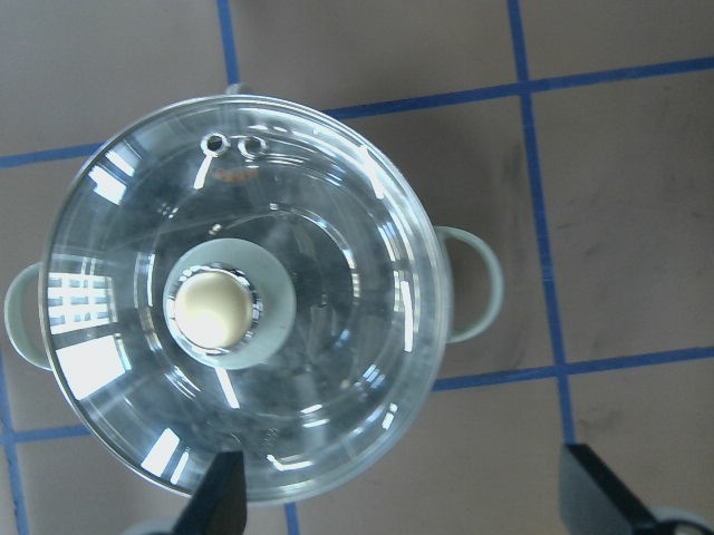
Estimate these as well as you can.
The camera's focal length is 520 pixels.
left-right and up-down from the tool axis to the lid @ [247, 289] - left 0.073 m, up 0.036 m
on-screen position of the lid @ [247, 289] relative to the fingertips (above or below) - above
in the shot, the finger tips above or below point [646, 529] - above
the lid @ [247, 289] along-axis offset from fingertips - 0.121 m
